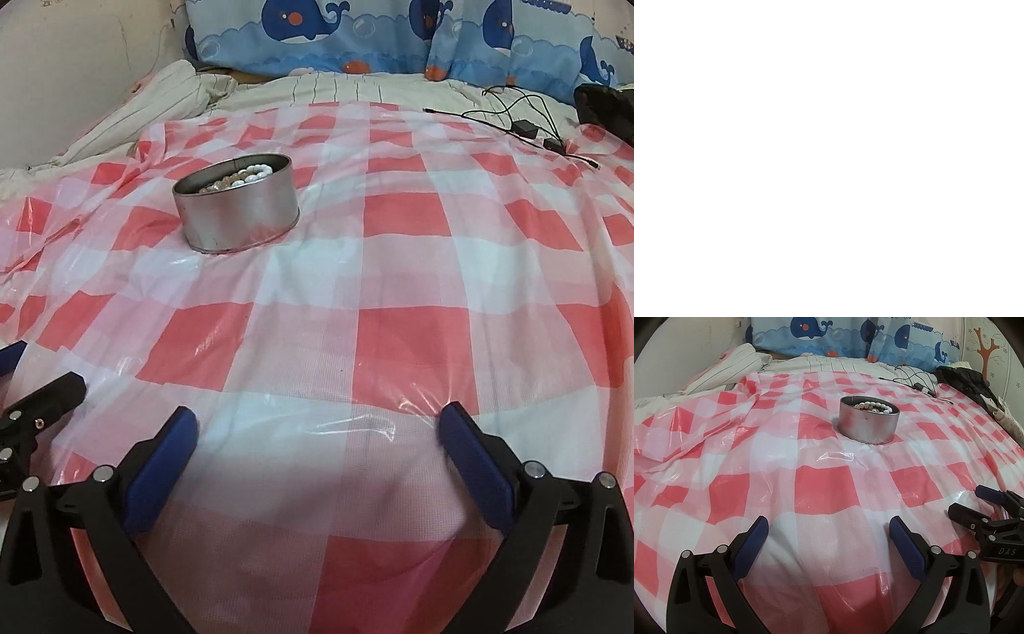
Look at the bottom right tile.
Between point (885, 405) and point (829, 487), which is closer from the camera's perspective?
point (829, 487)

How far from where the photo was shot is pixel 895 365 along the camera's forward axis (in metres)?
0.718

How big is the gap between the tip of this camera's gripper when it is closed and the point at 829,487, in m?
0.024

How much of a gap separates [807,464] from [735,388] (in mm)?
475

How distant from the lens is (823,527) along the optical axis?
0.358ft

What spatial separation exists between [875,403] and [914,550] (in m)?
0.239

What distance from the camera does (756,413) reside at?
0.744 ft

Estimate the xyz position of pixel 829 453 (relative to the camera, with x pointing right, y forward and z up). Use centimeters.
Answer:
(0.1, 17.2, 2.6)

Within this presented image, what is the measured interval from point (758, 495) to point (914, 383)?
88.5 cm

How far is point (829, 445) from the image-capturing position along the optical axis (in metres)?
0.183

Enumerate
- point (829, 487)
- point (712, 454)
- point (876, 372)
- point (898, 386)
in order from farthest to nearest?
1. point (876, 372)
2. point (898, 386)
3. point (712, 454)
4. point (829, 487)

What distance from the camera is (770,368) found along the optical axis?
629 millimetres

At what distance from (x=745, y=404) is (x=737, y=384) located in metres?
0.291

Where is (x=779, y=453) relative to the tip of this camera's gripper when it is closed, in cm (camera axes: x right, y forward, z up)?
(-5.4, 3.2, 6.0)

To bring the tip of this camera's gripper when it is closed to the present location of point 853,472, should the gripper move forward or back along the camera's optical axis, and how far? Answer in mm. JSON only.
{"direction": "forward", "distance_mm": 24}

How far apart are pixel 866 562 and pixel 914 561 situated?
0.034 metres

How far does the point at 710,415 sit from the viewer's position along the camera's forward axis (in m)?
0.247

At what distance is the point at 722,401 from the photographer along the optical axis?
0.290 meters

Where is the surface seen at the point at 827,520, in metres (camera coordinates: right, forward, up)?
(-0.001, 0.113, -0.035)

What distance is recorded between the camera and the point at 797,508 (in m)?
0.119

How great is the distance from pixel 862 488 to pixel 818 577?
0.088 metres

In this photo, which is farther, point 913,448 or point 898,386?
point 898,386

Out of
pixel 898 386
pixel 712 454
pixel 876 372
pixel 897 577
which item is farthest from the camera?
pixel 876 372

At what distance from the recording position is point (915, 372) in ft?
2.211

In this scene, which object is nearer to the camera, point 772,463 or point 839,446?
point 772,463

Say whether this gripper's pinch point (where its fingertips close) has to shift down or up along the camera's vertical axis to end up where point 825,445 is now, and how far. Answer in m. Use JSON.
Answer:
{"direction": "up", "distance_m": 0.072}

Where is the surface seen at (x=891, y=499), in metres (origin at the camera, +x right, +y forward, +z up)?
(0.063, 0.139, -0.023)
